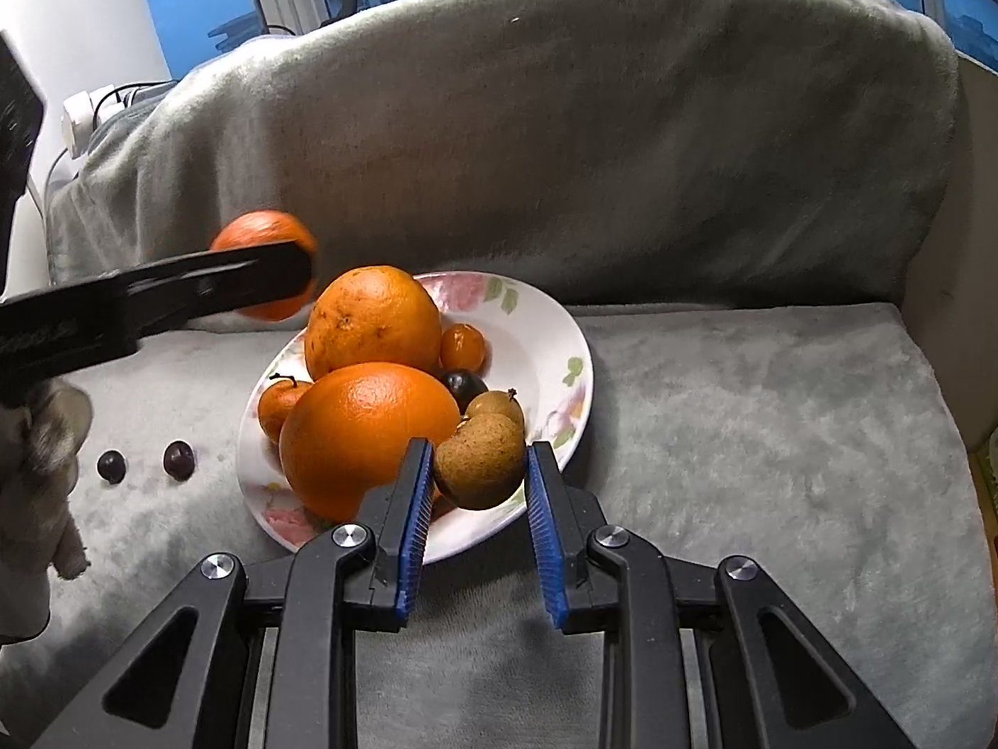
1. Which way should I slide the picture under the crop box to centre the large speckled orange fruit near <347, 434>, right or left?
Right
2. Which side edge, left or right, would the large speckled orange fruit near <347, 434> leave the frame through if it took the longest horizontal path out?
Right
